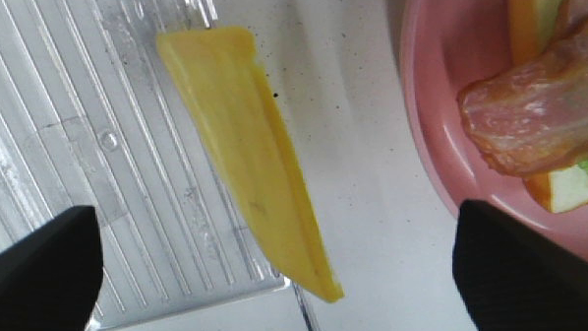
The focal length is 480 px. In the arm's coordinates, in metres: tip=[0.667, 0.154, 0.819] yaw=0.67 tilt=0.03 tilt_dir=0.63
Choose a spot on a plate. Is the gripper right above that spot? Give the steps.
Plate: at (437, 142)
Spot straight below the gripper: (274, 193)
Gap right in the image: about 0.066 m
Gap up in the image: about -0.005 m (measured parallel to the ground, though from here the point appears above the landing spot)
Image right, in the arm's axes = (cos(yaw), sin(yaw)) = (cos(0.67), sin(0.67)) = (0.784, 0.621)
Image up, in the arm's axes = (-sin(yaw), cos(yaw)) = (-0.621, 0.784)
Move = gap right * image right + gap up * image up = 0.066 * (0.784, 0.621) + (-0.005) * (-0.621, 0.784) = (0.055, 0.037) m
New position = tip + move = (0.667, 0.154) + (0.055, 0.037) = (0.722, 0.191) m
Length of the move = sqrt(0.055^2 + 0.037^2) = 0.066 m
Lined up (within 0.02 m)? 0.066 >= 0.02, so no
